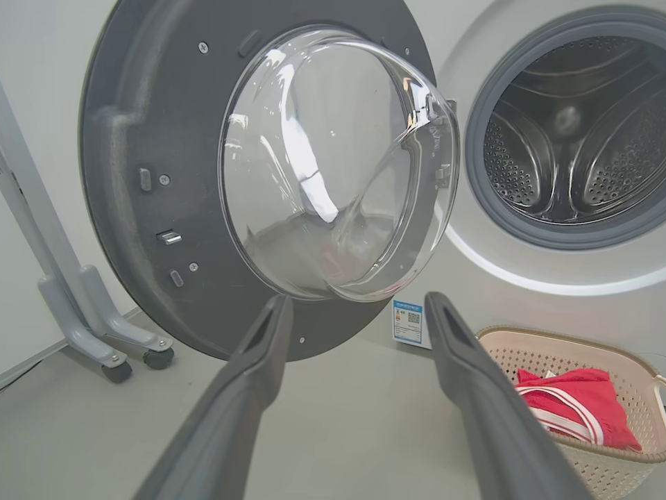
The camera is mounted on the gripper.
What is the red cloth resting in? The red cloth is in a beige basket with small holes in it.
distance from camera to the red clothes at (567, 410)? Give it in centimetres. approx. 48.2cm
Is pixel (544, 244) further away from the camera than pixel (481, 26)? yes
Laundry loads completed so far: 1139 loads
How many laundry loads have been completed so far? So far, 1139 loads have been completed.
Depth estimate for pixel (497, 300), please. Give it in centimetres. approx. 61.2cm
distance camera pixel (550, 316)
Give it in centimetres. approx. 57.7cm
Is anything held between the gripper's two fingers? No, the gripper's fingers are open and hold nothing.
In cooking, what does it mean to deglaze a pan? It means adding liquid to a hot pan to loosen and dissolve the browned bits stuck to the bottom.
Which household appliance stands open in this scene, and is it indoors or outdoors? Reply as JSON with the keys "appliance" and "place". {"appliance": "front-loading washing machine", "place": "indoors"}
